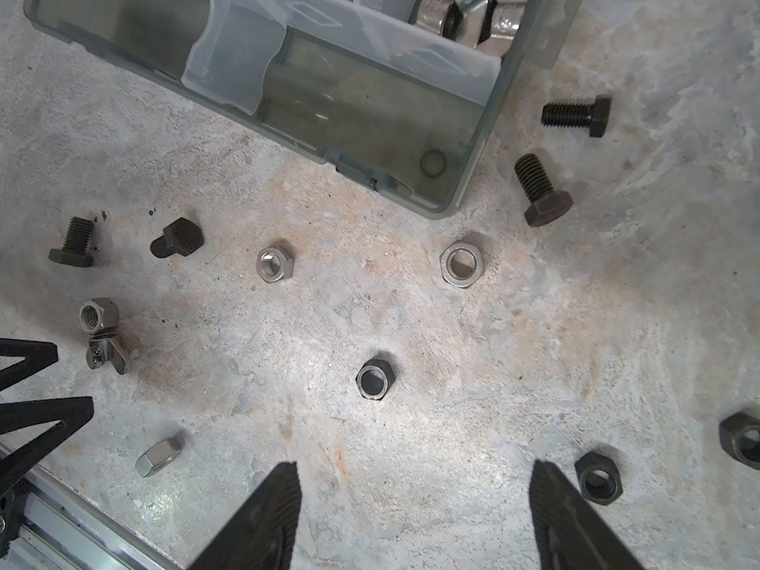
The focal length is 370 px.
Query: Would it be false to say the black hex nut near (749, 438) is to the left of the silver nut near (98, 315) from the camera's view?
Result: Yes
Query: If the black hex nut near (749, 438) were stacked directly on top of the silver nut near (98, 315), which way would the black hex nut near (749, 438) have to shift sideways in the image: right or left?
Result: Left
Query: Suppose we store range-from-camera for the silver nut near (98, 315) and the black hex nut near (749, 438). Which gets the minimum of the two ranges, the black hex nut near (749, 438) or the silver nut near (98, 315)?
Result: The black hex nut
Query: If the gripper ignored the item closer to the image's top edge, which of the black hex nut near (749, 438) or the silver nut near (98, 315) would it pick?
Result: The black hex nut
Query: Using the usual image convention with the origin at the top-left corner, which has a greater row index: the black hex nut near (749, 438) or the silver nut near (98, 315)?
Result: The black hex nut
